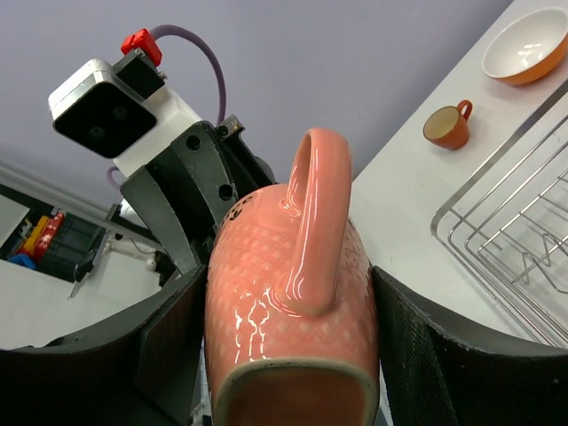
estimated width of the orange cup: 2.6 inches.
real distance the orange cup located at (445, 129) to the orange bowl located at (531, 46): 6.9 inches.
